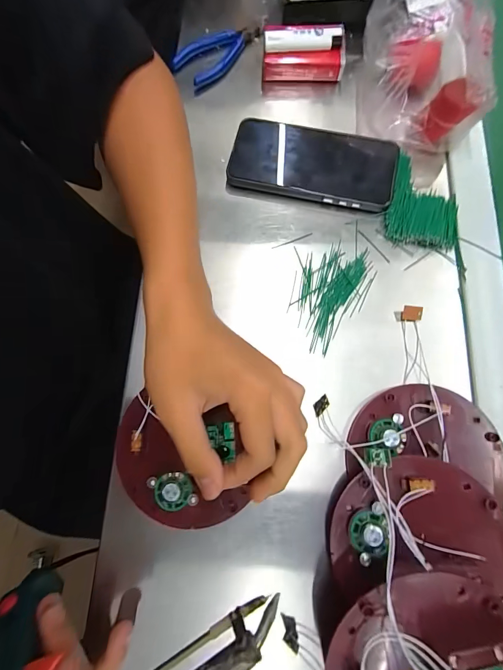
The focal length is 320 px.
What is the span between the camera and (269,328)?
29.2cm

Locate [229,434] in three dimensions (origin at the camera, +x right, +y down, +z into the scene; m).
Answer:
(-0.017, 0.076, 0.248)

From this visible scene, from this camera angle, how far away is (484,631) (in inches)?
7.31

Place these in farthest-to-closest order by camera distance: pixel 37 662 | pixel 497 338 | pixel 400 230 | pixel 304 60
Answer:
pixel 304 60, pixel 400 230, pixel 497 338, pixel 37 662

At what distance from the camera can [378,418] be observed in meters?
0.262

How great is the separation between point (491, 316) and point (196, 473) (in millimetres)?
280

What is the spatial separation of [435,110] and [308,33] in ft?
0.513

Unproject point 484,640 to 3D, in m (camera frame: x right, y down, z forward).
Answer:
(0.131, 0.173, 0.182)

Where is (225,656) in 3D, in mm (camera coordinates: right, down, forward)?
(-12, 149, 148)

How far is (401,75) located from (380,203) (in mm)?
111

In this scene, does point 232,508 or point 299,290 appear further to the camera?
point 299,290

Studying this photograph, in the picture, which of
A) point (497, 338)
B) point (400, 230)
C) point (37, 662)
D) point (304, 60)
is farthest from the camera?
point (304, 60)

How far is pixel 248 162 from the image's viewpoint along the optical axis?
1.051 ft

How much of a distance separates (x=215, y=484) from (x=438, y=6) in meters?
0.437

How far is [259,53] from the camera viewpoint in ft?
1.259

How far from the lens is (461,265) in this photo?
30.4cm

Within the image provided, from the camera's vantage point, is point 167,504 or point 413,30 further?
point 413,30

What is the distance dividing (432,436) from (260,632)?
176 mm

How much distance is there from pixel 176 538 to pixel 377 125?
26.04 inches

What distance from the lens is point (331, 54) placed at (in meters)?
0.344

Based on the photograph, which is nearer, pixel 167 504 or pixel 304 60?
pixel 167 504

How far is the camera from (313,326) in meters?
0.294

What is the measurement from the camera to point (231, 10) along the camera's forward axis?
42.4cm
